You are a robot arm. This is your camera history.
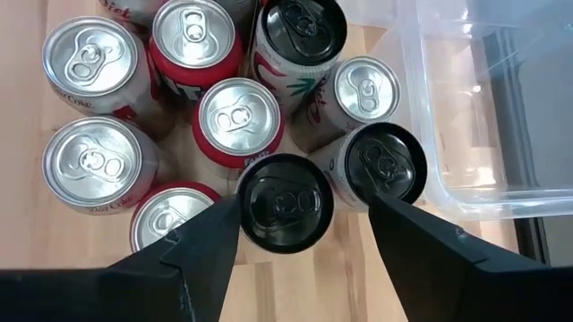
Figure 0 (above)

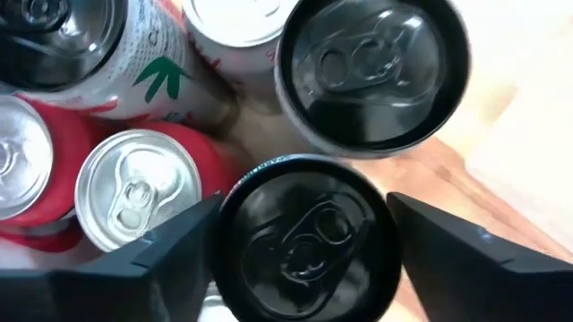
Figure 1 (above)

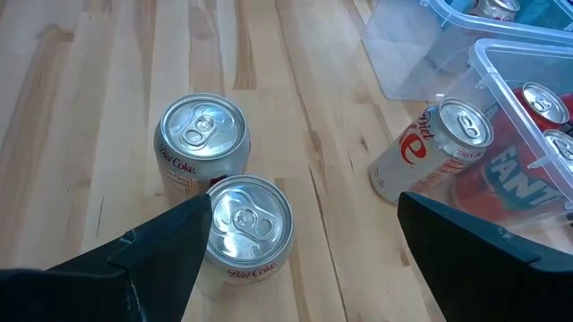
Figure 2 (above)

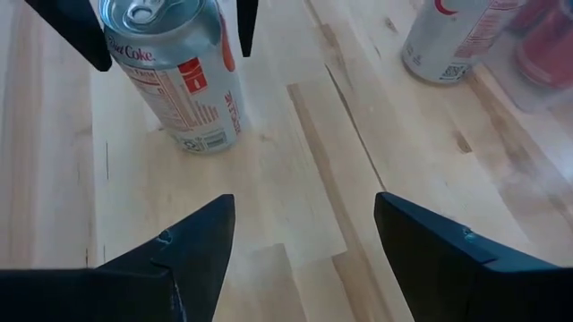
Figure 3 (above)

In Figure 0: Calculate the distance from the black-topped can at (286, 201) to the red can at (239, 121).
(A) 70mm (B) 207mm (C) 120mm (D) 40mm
A
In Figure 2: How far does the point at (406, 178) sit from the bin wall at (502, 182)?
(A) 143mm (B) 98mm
B
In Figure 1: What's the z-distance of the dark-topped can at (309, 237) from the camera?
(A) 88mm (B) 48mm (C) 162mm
A
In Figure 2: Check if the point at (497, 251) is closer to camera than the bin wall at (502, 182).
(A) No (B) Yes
B
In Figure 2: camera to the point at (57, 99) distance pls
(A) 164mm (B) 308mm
B
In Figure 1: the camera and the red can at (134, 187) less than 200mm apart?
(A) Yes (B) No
A
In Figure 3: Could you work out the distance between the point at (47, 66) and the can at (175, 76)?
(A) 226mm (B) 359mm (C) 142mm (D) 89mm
A
